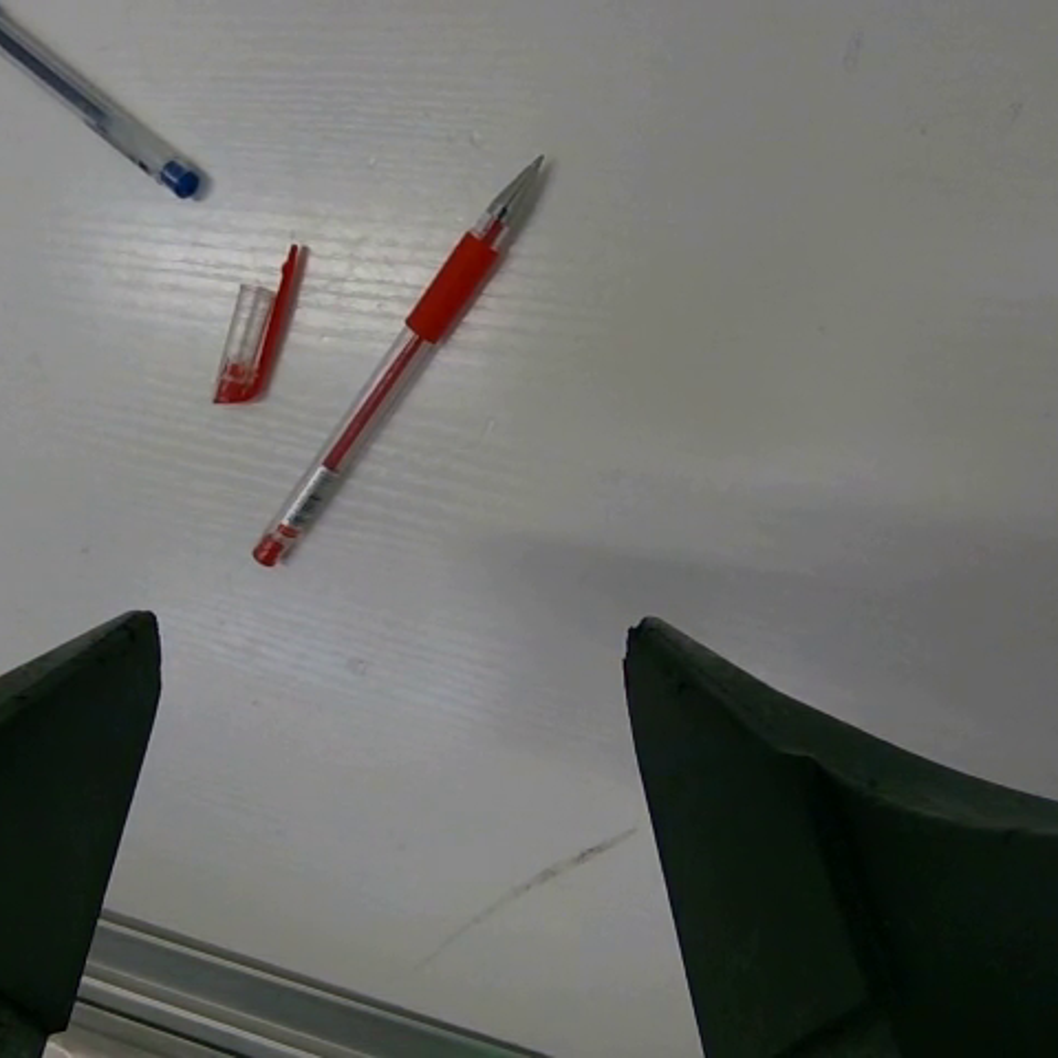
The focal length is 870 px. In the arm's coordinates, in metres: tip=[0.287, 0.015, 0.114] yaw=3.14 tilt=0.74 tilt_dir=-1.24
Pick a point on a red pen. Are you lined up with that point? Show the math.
Red pen: pixel (474, 258)
Spot straight below the gripper: (505, 531)
Offset right in the picture ≈ -0.007 m
Offset up in the picture ≈ 0.073 m
Picture right, in the arm's axes = (cos(yaw), sin(yaw)) = (cos(3.14), sin(3.14)) = (-1.000, 0.002)
Picture up, in the arm's axes = (-sin(yaw), cos(yaw)) = (-0.002, -1.000)
Move = offset right * picture right + offset up * picture up = -0.007 * (-1.000, 0.002) + 0.073 * (-0.002, -1.000) = (0.007, -0.073) m
Target = tip + move = (0.287, 0.015) + (0.007, -0.073) = (0.294, -0.058) m
Distance to move = sqrt(0.007^2 + (-0.073)^2) = 0.073 m
Lined up (within 0.02 m)? 0.073 >= 0.02, so no
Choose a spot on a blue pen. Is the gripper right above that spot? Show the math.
Blue pen: pixel (122, 131)
Spot straight below the gripper: (505, 531)
Offset right in the picture ≈ -0.112 m
Offset up in the picture ≈ 0.113 m
Picture right, in the arm's axes = (cos(yaw), sin(yaw)) = (cos(3.14), sin(3.14)) = (-1.000, 0.002)
Picture up, in the arm's axes = (-sin(yaw), cos(yaw)) = (-0.002, -1.000)
Move = offset right * picture right + offset up * picture up = -0.112 * (-1.000, 0.002) + 0.113 * (-0.002, -1.000) = (0.112, -0.113) m
Target = tip + move = (0.287, 0.015) + (0.112, -0.113) = (0.399, -0.098) m
Distance to move = sqrt(0.112^2 + (-0.113)^2) = 0.159 m
Lined up (within 0.02 m)? 0.159 >= 0.02, so no
